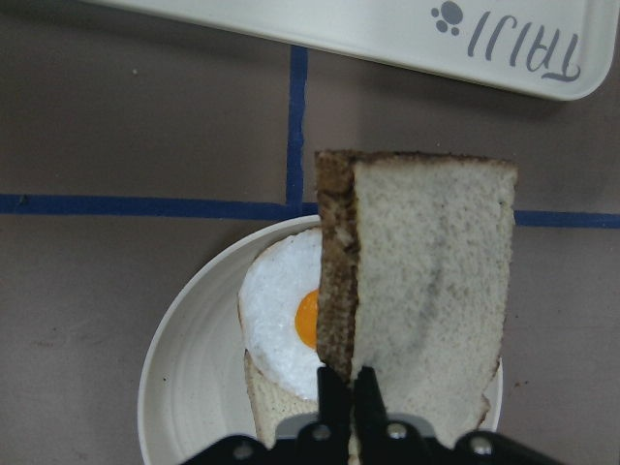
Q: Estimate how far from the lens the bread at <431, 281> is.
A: about 0.156 m
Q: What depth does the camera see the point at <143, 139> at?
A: about 0.240 m
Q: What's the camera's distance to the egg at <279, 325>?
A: about 0.231 m
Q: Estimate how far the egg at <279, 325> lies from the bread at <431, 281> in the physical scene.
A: about 0.100 m
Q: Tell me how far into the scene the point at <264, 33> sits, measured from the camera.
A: about 0.242 m
